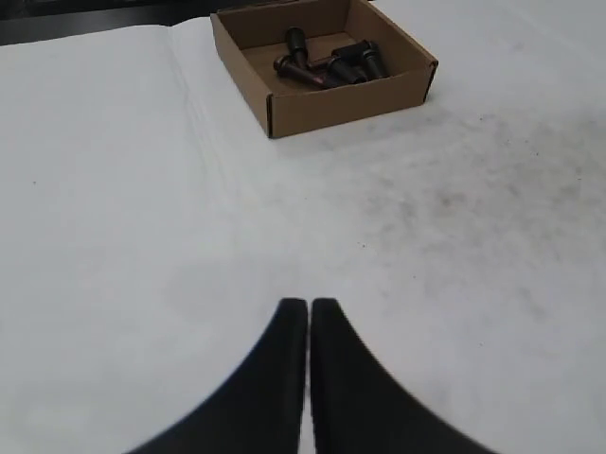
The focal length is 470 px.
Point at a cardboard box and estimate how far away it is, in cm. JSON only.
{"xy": [289, 108], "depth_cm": 36.0}
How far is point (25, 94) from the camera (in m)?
0.409
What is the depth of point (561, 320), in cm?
26.9
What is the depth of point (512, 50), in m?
0.500
